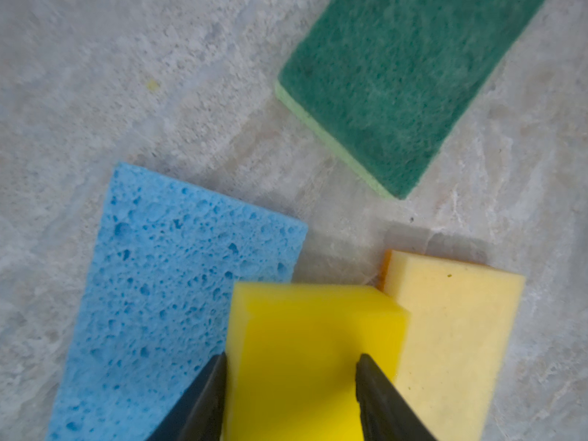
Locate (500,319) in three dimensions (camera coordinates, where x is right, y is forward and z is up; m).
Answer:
(0.105, 0.125, -0.047)

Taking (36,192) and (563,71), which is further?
(563,71)

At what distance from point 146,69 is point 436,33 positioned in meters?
0.116

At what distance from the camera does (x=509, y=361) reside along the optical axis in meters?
0.159

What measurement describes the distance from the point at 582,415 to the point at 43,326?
340mm

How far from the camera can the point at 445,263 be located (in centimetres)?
11.4

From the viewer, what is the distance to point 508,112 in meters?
0.135

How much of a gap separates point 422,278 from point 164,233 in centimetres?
11.1

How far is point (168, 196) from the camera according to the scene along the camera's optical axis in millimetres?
93

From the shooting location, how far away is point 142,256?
9.2 centimetres

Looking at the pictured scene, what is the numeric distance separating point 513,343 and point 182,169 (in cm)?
21.7

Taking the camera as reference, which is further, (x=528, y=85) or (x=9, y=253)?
(x=528, y=85)

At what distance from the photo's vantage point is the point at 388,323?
0.094m

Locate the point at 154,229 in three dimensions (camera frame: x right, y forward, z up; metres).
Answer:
(-0.053, 0.093, -0.003)

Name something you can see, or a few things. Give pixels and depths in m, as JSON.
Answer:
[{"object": "bright yellow foam sponge", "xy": [303, 335], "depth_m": 0.082}, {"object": "pale yellow foam sponge", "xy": [456, 335], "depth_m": 0.121}]

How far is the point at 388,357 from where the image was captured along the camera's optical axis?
0.095 meters

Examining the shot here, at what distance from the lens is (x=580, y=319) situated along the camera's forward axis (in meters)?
0.167
